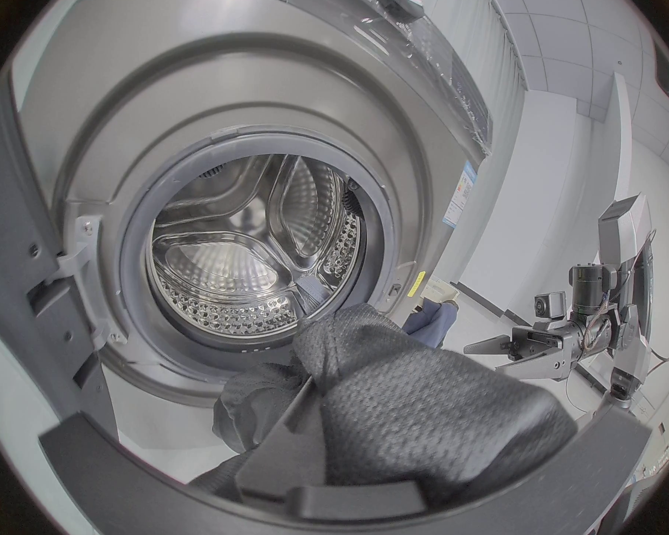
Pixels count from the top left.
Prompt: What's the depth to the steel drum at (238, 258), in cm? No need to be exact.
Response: 45 cm.

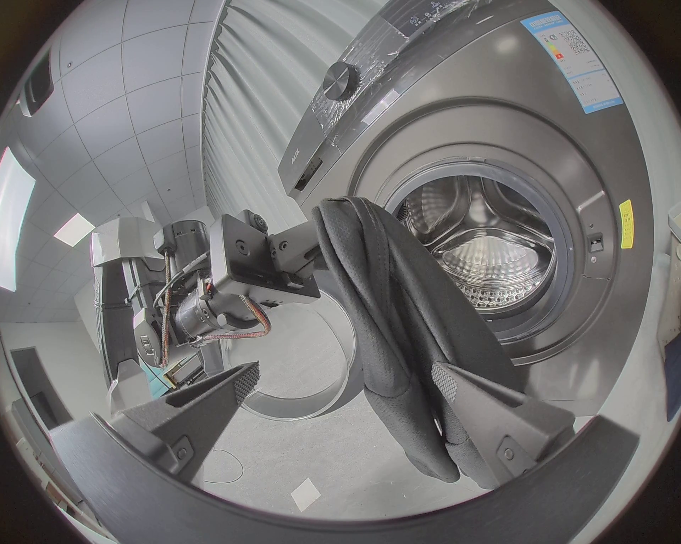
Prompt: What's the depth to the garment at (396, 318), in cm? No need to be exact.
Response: 10 cm.

